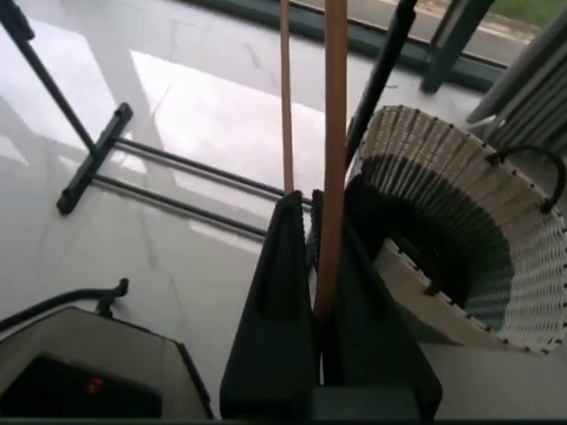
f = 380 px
**Find the depth of the surface at x=72, y=74. Tell me briefly.**
The distance from the camera to the surface at x=72, y=74 is 1.3 m.

**What's the camera's distance to the surface at x=272, y=46? Tell me briefly.**
Along the camera's viewing axis, the surface at x=272, y=46 is 1.4 m out.

**How far into the scene is the surface at x=2, y=158, counting from the camera? Tell me briefly.**
The camera is separated from the surface at x=2, y=158 by 1.1 m.

